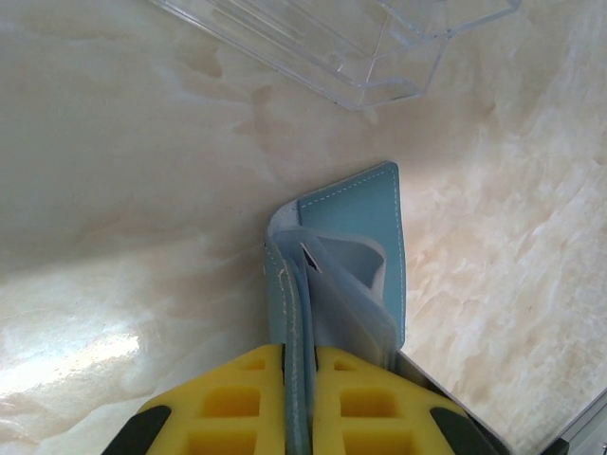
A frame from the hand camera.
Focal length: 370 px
Between the surface at (x=487, y=412) and the surface at (x=51, y=354), which is nearer the lens? Reply in plain English.
The surface at (x=51, y=354) is in front.
In this photo, does the table near (x=123, y=190) lie less than 78 millimetres from the point the shot was taken from?
no
Let me know whether the card holder near (x=353, y=248) is farther from the camera than 400 millimetres.
no
closer to camera: the surface at (x=33, y=331) or the surface at (x=538, y=311)? Reply in plain English.
The surface at (x=33, y=331) is nearer the lens.
is the surface at (x=321, y=63) further away than 290 millimetres from cam
no
